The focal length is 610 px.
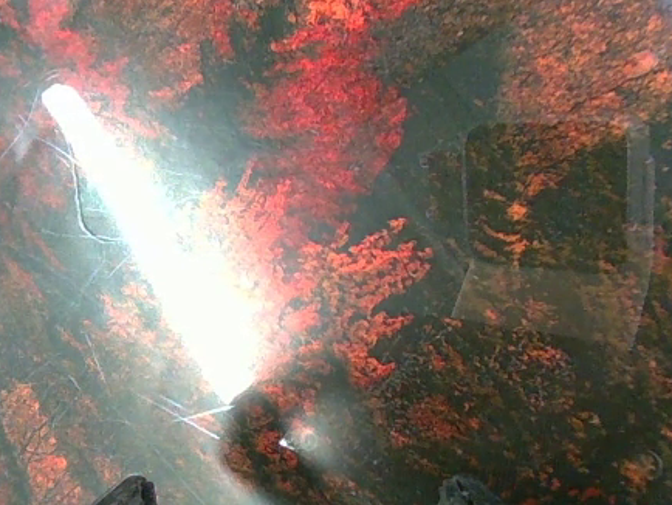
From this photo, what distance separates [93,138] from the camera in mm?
107

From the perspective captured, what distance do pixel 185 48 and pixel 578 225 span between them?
68 millimetres

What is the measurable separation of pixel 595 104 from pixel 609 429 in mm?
46

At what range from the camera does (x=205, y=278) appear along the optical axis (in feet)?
0.34

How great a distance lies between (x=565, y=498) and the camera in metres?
0.09

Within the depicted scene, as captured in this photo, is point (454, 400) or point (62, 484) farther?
point (62, 484)

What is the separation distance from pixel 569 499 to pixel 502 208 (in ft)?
0.15

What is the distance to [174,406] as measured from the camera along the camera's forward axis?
0.11 m

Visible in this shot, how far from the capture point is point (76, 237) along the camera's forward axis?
0.11 meters

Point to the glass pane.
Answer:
(183, 279)

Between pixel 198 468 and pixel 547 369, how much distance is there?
0.06 metres

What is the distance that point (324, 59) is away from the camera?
0.10m

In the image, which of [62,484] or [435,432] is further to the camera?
[62,484]

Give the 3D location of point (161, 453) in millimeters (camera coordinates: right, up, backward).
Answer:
(-33, -38, -110)

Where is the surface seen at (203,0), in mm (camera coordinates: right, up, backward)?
(-22, 41, -99)

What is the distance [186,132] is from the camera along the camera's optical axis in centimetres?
10.2

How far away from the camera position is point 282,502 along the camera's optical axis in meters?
0.10
